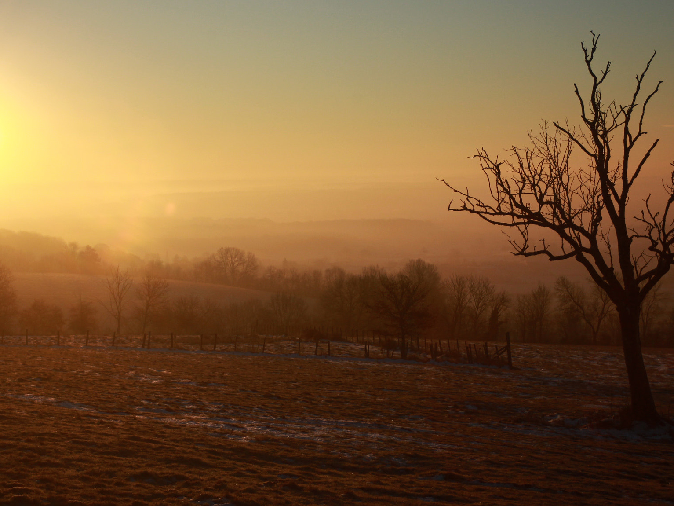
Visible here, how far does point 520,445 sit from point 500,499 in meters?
5.06

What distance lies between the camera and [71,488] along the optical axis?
6971 millimetres

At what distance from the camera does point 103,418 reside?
1213 centimetres

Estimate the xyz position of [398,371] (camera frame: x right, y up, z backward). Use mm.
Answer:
(3585, -6867, -31237)

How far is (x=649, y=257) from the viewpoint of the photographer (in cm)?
1688

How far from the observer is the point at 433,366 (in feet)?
117

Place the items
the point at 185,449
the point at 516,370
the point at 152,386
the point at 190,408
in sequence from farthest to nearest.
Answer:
the point at 516,370, the point at 152,386, the point at 190,408, the point at 185,449

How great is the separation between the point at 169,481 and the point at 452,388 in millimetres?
17876

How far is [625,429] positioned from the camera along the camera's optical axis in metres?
15.2

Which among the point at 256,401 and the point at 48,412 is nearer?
the point at 48,412

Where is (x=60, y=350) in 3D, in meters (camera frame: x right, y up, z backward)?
(-18.17, -6.44, -34.71)

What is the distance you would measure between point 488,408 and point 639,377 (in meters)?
4.74

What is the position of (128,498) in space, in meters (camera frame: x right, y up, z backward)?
(-2.68, -3.16, -6.82)

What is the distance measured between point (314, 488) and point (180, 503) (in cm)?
198

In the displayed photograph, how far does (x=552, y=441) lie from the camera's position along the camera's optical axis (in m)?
13.4

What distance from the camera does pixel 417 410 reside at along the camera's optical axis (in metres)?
17.4

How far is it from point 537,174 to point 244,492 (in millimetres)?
13440

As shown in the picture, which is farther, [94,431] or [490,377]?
[490,377]

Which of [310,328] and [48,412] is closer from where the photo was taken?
[48,412]

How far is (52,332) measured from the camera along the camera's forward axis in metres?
69.0

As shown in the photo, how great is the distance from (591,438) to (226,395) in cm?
1095

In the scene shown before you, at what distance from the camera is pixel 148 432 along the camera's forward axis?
1092cm

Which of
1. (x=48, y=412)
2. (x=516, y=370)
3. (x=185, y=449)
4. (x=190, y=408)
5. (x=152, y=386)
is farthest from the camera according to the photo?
(x=516, y=370)
